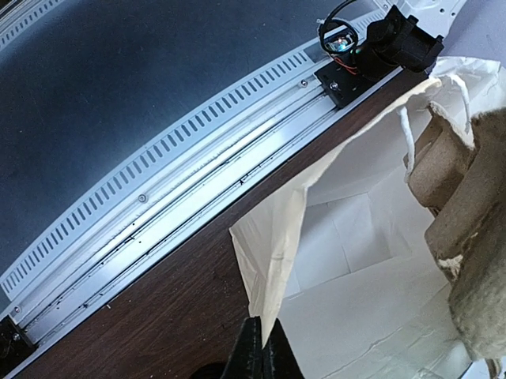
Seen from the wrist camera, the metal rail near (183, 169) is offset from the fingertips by 10 cm left.
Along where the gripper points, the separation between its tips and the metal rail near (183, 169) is 25 cm.
